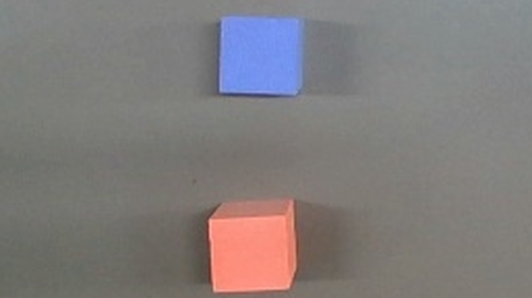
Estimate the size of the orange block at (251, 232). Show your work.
True size ≈ 7.3 cm
Endpoints: (250, 201), (254, 289)
Apparent size = √((254 − 250)² + (289 − 201)²) = 88 px
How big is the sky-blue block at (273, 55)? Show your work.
True size ≈ 6.5 cm
Endpoints: (220, 55), (303, 55)
Apparent size = 303 − 220 = 83 px
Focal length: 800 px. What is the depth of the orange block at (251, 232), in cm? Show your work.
Distance from the camera = focal length × true size / apparent size = 800 × 7.3 / 88 = 66.4 cm
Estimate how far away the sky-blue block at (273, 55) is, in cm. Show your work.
Distance from the camera = focal length × true size / apparent size = 800 × 6.5 / 83 = 62.7 cm
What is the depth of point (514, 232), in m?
0.707
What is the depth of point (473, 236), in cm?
70.7
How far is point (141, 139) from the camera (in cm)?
69.8
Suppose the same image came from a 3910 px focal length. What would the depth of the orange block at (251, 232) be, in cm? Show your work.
Distance from the camera = focal length × true size / apparent size = 3910 × 7.3 / 88 = 324.4 cm
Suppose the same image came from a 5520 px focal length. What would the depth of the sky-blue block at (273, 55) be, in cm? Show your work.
Distance from the camera = focal length × true size / apparent size = 5520 × 6.5 / 83 = 432.3 cm
